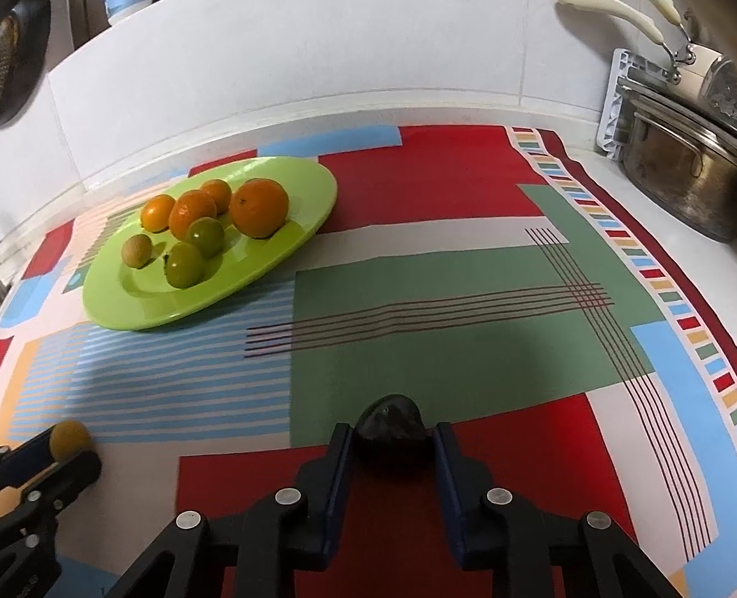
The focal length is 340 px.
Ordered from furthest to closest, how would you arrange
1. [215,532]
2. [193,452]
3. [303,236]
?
[303,236]
[193,452]
[215,532]

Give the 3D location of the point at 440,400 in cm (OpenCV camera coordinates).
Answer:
(3.0, 4.2, 13.4)

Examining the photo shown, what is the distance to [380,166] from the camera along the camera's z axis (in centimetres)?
29.9

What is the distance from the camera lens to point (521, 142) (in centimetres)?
33.0

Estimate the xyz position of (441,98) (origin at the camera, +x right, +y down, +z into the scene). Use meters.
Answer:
(0.079, -0.236, 0.336)

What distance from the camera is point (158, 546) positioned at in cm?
4.8

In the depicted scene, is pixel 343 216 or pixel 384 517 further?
pixel 343 216

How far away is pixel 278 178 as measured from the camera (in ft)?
0.902

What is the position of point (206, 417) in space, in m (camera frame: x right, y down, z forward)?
(-0.076, 0.052, 0.136)

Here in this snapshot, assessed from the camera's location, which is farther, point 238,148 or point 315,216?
point 238,148

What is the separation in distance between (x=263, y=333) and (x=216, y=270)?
0.221 ft

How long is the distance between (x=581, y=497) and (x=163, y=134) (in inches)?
19.28

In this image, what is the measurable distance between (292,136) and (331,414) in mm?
318

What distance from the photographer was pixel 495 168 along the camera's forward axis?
11.51 inches

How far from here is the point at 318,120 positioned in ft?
1.096

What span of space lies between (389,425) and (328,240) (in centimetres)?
14.6

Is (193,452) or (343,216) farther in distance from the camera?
(343,216)

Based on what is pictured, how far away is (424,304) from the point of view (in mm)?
173

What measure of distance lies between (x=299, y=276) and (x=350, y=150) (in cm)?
19.5

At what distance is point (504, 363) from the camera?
14.4 centimetres

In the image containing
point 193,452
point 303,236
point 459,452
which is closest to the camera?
point 459,452

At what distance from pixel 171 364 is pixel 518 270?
206mm

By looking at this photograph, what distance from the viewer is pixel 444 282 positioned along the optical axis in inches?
7.22
